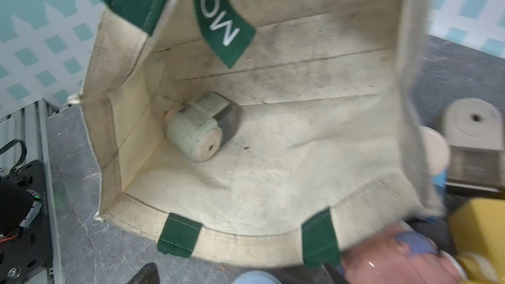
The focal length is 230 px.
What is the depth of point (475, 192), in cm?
22.2
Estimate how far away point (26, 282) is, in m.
0.28
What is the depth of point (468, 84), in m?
0.35
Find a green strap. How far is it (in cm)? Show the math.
Location: (321, 250)
Opposite edges: (302, 243), (335, 235)
Apparent size = √((335 - 302)² + (243 - 235)²) = 34 px
True size ≈ 2.9 cm
Distance from the camera = focal length × true size / apparent size = 230 × 2.9 / 34 = 19.6 cm
